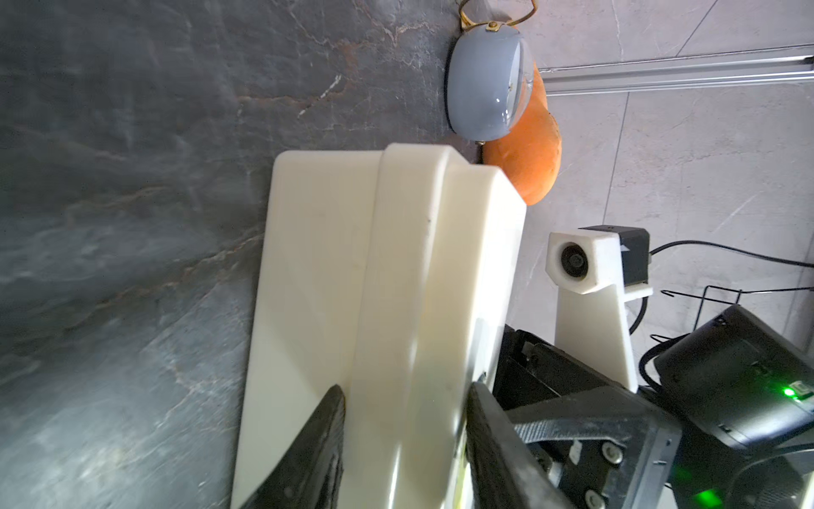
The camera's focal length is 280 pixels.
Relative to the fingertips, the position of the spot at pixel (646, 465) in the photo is lower.
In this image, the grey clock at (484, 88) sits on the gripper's right.
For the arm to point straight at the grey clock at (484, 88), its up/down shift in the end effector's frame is 8.9 centimetres up.
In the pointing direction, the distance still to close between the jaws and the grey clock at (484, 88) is 19.7 centimetres.
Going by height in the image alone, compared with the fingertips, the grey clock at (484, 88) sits higher.
